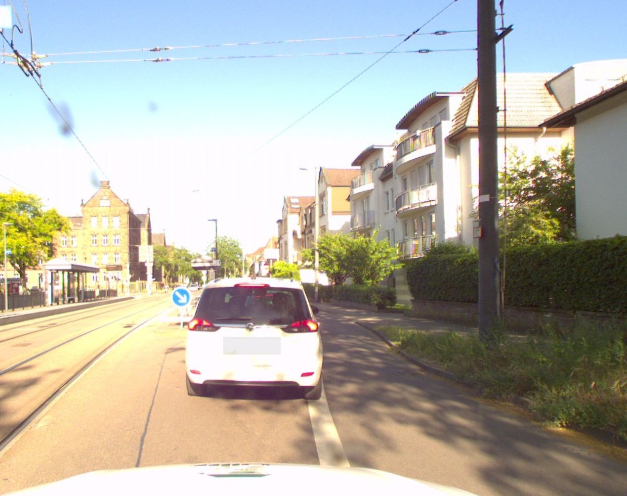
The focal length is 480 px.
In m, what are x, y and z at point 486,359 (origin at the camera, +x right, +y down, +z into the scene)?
(2.61, 1.75, 8.04)

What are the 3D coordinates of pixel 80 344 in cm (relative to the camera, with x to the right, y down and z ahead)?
(-610, 248, 1152)

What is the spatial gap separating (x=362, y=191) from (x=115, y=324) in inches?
964

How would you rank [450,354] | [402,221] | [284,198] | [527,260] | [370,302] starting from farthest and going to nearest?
[284,198] → [402,221] → [370,302] → [527,260] → [450,354]

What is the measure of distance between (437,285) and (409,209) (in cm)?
1181

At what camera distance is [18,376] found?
7.37m

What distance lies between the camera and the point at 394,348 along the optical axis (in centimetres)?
1146

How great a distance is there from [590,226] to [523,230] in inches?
77.0

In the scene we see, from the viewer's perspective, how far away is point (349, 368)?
889cm

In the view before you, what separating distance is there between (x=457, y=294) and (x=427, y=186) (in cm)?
1215

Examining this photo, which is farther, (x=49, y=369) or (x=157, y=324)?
(x=157, y=324)

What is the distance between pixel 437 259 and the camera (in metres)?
18.2

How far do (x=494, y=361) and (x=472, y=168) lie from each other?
19.2 metres

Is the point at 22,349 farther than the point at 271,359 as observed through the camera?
Yes

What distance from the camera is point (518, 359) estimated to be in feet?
24.8

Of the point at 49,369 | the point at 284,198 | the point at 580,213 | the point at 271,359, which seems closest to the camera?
the point at 271,359

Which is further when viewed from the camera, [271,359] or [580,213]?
[580,213]

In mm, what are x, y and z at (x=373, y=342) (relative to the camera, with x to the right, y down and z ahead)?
(1447, 2453, 12776)

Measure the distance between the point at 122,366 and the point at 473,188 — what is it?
21.0 metres

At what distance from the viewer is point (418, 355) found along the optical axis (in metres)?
10.2

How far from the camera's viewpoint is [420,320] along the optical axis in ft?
58.2

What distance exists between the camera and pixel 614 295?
35.6 feet

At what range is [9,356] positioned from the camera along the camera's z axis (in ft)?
30.9
